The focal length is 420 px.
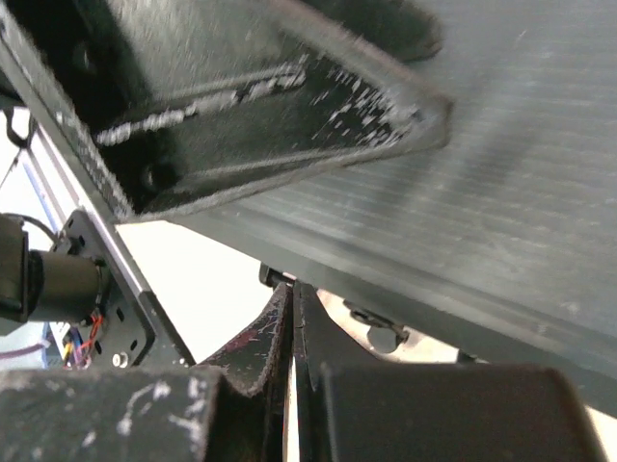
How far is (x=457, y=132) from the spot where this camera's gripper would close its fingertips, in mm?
81

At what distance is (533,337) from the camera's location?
12.0cm

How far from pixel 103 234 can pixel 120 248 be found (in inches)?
1.30

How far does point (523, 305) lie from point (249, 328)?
8.3 cm

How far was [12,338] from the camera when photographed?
470mm

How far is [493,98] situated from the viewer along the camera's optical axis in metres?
0.146

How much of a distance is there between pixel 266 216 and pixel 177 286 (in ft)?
0.646

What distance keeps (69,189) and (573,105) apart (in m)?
0.502

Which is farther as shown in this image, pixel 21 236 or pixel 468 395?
pixel 21 236

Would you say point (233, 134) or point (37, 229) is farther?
point (37, 229)

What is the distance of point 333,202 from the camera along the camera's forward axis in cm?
17.1

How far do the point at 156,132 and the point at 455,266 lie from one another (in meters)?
0.101

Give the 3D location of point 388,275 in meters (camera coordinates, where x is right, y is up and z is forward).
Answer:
(0.029, -0.016, 0.149)

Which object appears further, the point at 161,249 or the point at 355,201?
the point at 161,249

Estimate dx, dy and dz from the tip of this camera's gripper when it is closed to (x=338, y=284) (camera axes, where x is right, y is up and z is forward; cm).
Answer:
(1.6, 0.1, 1.3)

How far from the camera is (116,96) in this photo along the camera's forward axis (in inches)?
4.02

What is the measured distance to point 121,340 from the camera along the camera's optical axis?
0.359 metres

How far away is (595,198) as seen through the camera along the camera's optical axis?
0.124 m

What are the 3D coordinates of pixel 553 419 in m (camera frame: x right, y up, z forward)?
(0.019, -0.014, 0.031)

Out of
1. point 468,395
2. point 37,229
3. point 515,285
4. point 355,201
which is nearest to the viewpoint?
point 468,395

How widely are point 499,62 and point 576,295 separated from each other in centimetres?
8.4

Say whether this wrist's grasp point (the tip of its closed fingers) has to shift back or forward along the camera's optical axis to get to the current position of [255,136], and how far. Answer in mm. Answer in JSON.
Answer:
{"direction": "back", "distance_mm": 42}

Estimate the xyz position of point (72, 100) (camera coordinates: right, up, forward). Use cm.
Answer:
(-5.2, 2.9, 9.1)

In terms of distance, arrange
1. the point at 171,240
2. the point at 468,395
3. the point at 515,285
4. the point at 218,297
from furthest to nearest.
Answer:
the point at 171,240 → the point at 218,297 → the point at 515,285 → the point at 468,395

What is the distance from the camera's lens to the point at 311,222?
0.568 feet

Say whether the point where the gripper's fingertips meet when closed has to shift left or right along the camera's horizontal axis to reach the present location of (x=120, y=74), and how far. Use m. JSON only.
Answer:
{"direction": "left", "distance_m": 0.042}

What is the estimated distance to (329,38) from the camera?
0.091 meters
